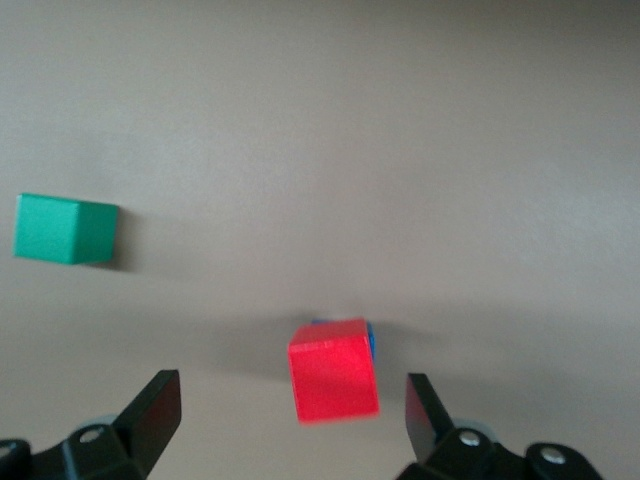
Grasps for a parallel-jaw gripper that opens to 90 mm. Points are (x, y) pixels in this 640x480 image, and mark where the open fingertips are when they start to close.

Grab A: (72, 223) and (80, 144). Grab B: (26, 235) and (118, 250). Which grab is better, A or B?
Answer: B

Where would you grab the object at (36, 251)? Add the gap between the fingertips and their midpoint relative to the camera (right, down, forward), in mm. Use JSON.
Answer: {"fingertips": [[67, 276], [82, 180]], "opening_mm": 81, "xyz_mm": [-205, -11, 318]}

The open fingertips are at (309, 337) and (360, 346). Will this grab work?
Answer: No

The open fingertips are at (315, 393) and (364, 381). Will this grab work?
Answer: No

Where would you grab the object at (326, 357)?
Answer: [[282, 371], [388, 357]]

